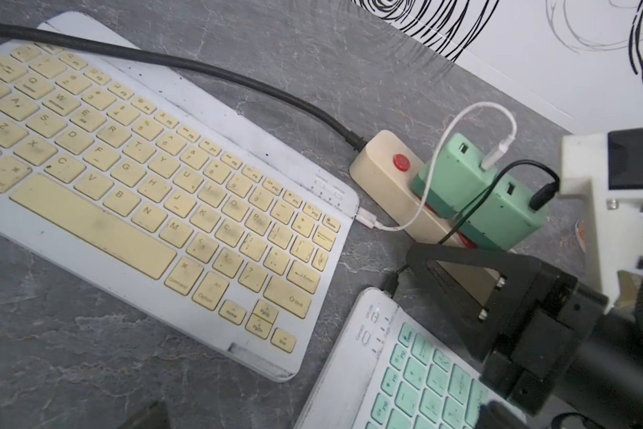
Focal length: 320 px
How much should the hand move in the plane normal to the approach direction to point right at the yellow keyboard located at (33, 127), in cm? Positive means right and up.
-16.6, 5.4
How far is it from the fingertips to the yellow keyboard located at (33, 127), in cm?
21.5
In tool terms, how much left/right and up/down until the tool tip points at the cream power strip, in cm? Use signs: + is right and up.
5.0, 1.5
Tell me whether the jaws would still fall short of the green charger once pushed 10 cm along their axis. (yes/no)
yes
